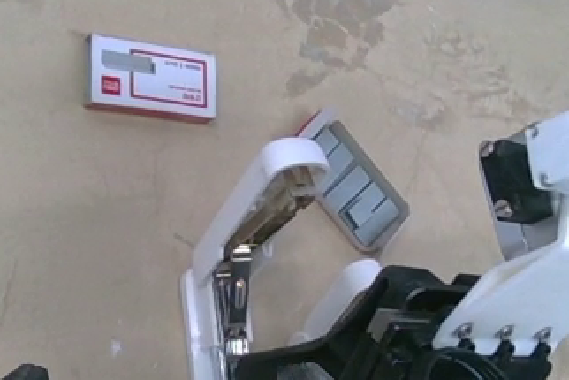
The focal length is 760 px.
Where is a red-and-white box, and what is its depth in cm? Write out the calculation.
Location: (152, 78)
Endpoints: (91, 70), (216, 87)
Apparent size = sqrt((216 - 91)**2 + (87 - 70)**2) = 126 px
Actual size ~ 6.7 cm
Distance from the camera = focal length * actual size / apparent size = 760 * 6.7 / 126 = 40.4 cm
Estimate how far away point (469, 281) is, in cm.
26.4
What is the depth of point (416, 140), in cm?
48.4
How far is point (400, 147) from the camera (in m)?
0.477
